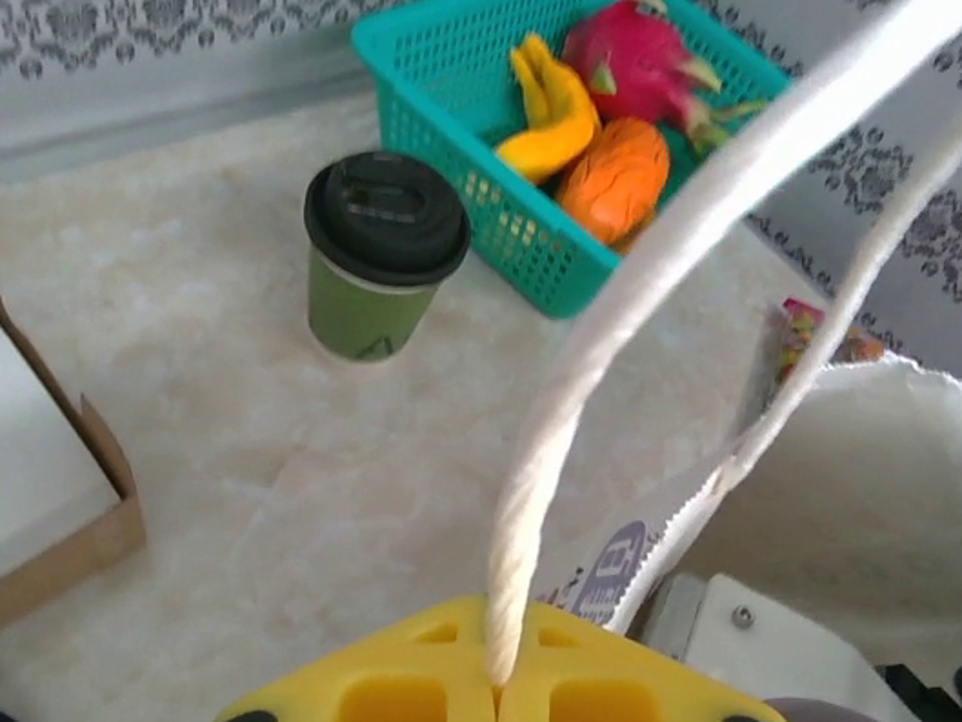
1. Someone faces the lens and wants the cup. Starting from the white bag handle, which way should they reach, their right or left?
right
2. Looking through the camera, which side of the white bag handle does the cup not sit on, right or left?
right
